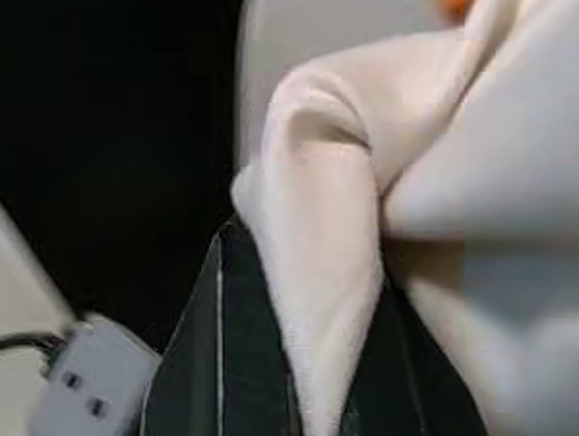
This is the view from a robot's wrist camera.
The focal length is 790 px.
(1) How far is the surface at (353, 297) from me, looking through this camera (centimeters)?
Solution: about 7.8 centimeters
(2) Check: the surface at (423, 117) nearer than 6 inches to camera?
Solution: yes
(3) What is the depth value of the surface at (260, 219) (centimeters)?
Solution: about 8.5 centimeters
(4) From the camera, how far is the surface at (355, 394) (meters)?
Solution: about 0.073 meters
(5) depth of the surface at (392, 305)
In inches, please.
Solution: about 3.1 inches
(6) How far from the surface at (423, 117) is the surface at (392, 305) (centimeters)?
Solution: about 2.4 centimeters
